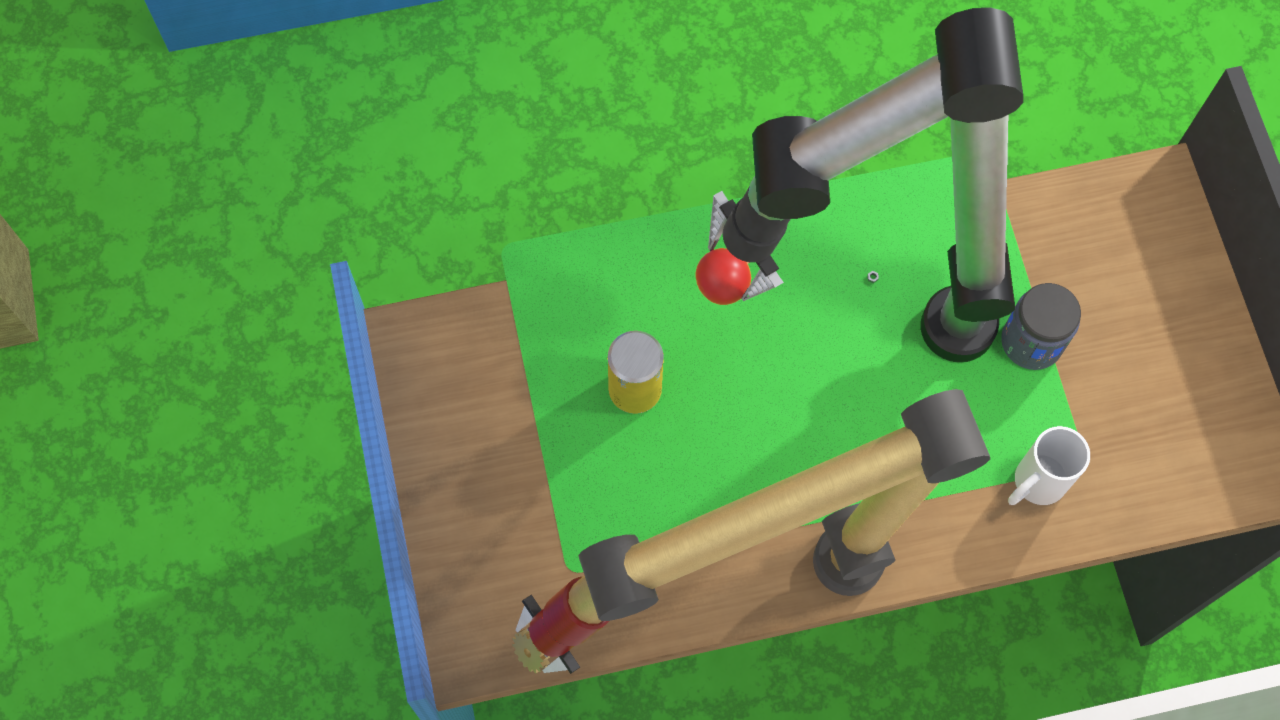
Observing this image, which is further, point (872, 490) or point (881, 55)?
point (881, 55)

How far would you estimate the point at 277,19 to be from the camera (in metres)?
3.23

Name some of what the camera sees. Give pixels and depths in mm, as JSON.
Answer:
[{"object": "can", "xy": [635, 371], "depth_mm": 2047}, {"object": "jar", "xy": [1041, 326], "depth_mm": 2087}]

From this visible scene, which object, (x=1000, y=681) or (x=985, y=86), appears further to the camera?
(x=1000, y=681)

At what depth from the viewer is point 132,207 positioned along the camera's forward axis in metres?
3.14

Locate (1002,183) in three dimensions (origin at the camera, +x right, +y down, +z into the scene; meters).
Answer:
(0.368, -0.179, 1.766)

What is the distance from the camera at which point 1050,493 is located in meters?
2.07

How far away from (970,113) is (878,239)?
0.67m

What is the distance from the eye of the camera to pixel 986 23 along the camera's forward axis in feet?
5.08

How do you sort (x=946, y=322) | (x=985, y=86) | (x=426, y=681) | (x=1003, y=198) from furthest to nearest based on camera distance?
(x=946, y=322) → (x=426, y=681) → (x=1003, y=198) → (x=985, y=86)

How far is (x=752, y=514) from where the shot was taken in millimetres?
1721

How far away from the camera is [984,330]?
2162 mm

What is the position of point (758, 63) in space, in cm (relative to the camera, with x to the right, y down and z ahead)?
(22.2, -55.5, 325.6)

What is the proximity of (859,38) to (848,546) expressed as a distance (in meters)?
1.55

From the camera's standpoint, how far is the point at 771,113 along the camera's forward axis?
3.22 meters

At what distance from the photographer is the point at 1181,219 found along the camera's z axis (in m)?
2.26

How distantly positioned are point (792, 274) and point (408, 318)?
1.613 feet

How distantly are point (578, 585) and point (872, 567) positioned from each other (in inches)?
14.39
